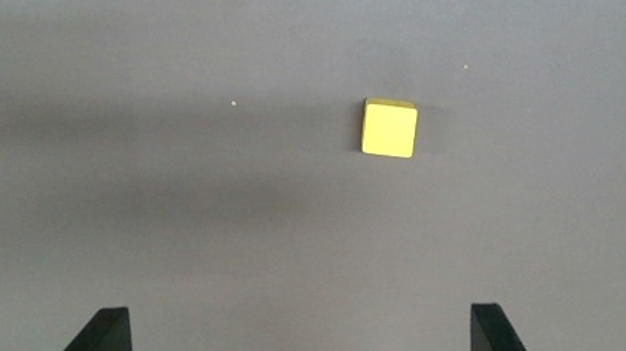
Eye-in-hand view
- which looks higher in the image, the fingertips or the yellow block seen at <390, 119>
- The yellow block seen at <390, 119>
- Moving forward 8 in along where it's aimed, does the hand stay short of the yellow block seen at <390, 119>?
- Yes
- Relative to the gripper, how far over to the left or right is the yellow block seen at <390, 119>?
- Right 0.064 m
